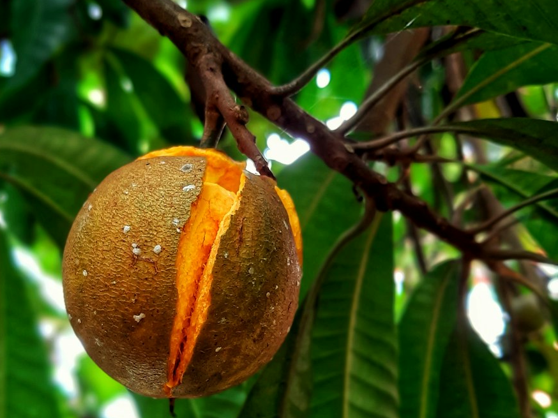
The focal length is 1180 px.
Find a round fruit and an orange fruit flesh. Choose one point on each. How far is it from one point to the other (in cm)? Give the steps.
Round fruit: pixel (182, 272), depth ≈ 37.6 cm
Orange fruit flesh: pixel (200, 252), depth ≈ 38.2 cm
Offset in the image plane ≈ 0.8 cm
Depth offset = 38.2 − 37.6 = 0.6 cm
Distance = √(offset in the image plane² + depth offset²) = √(0.8² + 0.6²) = 1.0 cm
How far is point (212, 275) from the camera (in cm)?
37.0
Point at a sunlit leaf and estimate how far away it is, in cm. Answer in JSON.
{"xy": [52, 170], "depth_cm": 57.5}
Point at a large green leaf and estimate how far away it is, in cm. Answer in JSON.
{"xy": [422, 394], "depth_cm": 54.2}
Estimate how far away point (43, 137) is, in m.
0.593
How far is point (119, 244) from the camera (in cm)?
37.6
